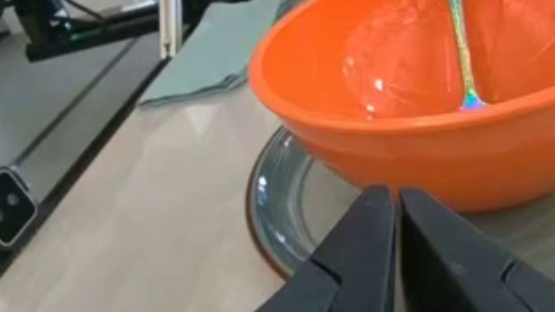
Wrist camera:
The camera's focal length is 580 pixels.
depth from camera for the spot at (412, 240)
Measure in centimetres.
It's roughly 8.7 centimetres from the lens.
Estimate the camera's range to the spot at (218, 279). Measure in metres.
It's roughly 0.335 metres from the lens.
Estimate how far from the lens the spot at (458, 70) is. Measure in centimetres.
I'd say 36.9 centimetres.
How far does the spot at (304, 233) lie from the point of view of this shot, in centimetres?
Roughly 31.4 centimetres.
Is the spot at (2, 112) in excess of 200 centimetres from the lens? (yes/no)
Yes
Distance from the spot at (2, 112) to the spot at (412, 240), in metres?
About 3.969 metres.
